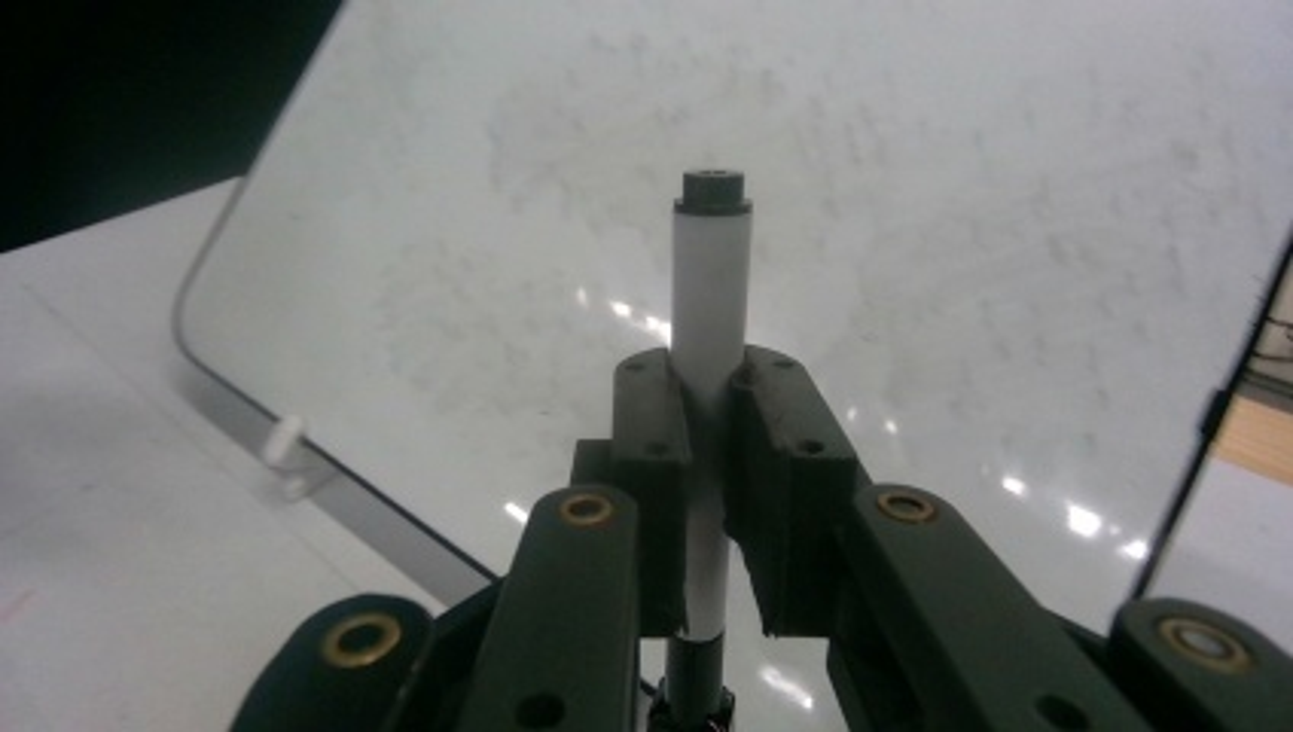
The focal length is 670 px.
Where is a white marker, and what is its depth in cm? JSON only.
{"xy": [712, 306], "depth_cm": 9.0}
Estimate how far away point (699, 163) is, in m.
0.24
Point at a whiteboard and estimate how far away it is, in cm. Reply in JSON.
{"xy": [943, 230], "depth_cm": 20.6}
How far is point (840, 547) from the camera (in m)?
0.07
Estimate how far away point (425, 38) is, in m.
0.31
